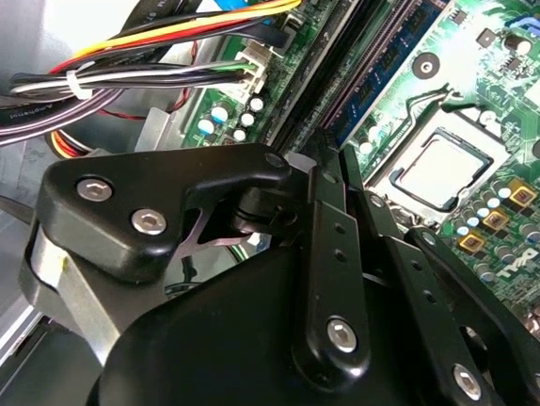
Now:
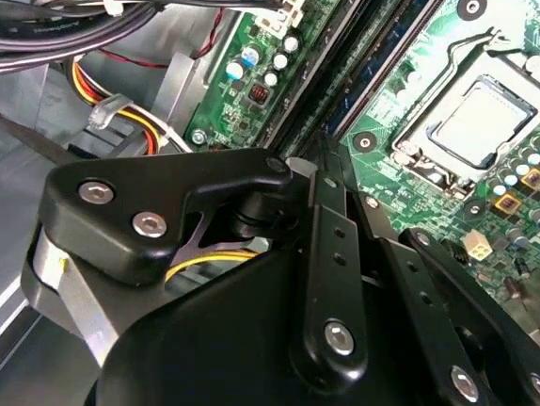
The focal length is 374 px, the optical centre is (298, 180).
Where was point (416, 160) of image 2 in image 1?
hidden
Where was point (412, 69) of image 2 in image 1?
[374, 122]
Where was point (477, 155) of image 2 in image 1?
[439, 199]
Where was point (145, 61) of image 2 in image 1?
[124, 114]
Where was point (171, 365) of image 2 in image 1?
on the gripper
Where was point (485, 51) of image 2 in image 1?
[441, 107]
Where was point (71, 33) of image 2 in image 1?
[45, 115]
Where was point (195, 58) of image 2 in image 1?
[170, 112]
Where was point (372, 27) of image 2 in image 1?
[333, 86]
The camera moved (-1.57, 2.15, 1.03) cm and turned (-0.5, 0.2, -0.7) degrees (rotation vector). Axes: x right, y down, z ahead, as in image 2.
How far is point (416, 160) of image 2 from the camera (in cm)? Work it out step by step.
Same point in image 1: hidden, so can't triangulate
Depth by eye ≈ 19.1 cm
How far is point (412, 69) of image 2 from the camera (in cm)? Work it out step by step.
Same point in image 1: (374, 122)
Lens distortion: small
Without the rotation = (374, 122) rotated by (0.5, -0.2, 0.7) degrees = (373, 120)
Parallax in y = 120 - 69 = 51 px
Pixels from centre = 120 - 180 = -60 px
Depth = (focal length × move down - pixels from centre × move ahead) / parallax = (374 × 2.15 - (-60) × 1.03) / 51 = (804.1 - (-61.8)) / 51 = 865.9 / 51 = 17.0 cm
